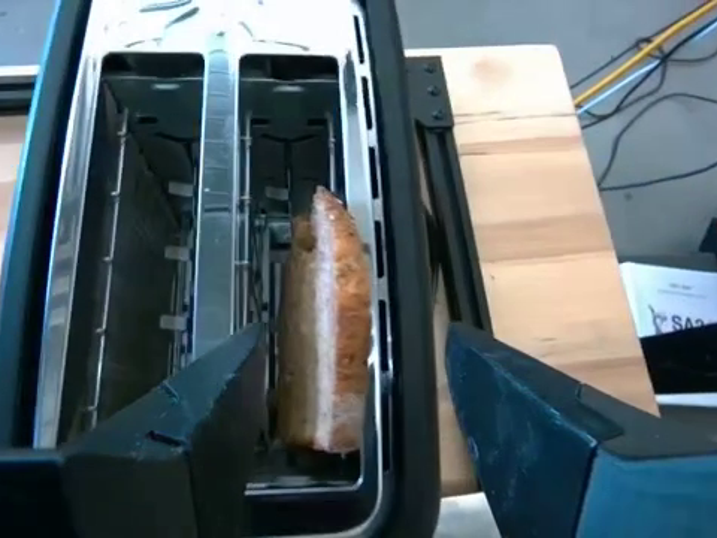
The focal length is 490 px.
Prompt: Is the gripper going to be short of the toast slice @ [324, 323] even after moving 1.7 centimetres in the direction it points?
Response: Yes.

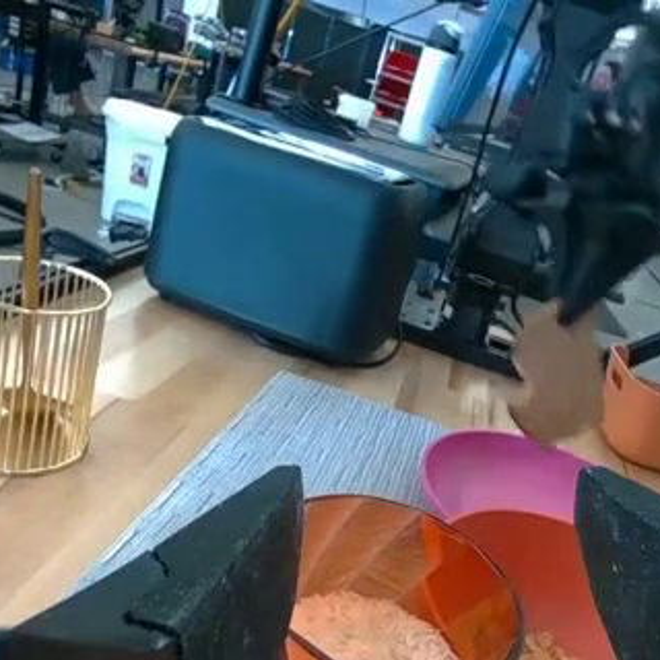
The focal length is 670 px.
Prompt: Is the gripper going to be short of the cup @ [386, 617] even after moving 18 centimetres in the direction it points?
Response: No.

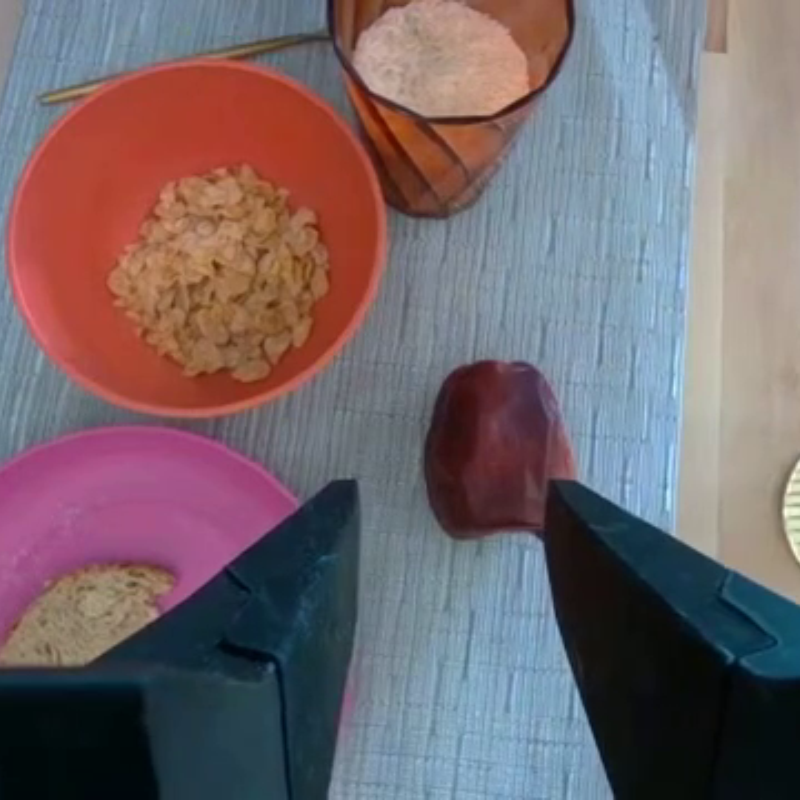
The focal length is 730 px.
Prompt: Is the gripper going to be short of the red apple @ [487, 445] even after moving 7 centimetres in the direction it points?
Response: Yes.

